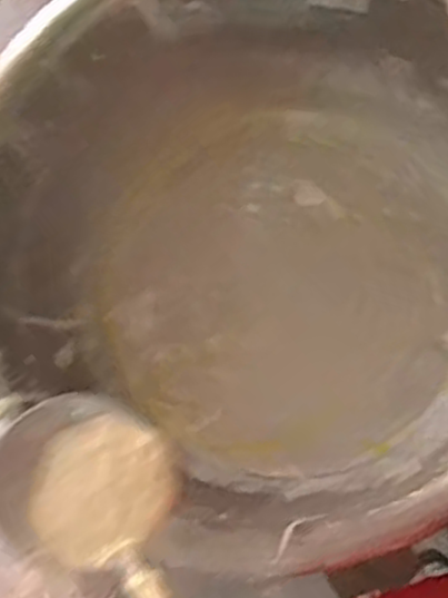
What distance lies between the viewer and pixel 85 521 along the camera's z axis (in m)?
0.475

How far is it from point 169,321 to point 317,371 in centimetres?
14.8

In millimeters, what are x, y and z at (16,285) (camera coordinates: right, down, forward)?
(-178, -10, 767)

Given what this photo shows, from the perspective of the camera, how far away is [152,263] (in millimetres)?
829

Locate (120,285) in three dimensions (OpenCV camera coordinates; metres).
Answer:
(-0.095, -0.011, 0.820)

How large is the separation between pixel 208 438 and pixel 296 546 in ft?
0.719

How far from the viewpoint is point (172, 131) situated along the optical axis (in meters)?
0.821

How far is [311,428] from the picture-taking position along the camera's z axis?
78.7cm

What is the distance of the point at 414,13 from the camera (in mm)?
780

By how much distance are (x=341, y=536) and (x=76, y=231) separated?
377 mm

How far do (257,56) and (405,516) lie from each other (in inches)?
17.56

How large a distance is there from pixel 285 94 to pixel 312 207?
0.108 metres

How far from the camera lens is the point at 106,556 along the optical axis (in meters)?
0.467

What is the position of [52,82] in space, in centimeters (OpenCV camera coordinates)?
(-14.2, -17.9, 76.2)

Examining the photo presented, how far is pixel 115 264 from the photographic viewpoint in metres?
0.818

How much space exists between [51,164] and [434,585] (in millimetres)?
518

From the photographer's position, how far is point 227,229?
2.763 ft

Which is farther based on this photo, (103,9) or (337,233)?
(337,233)

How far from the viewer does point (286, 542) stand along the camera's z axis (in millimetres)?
584
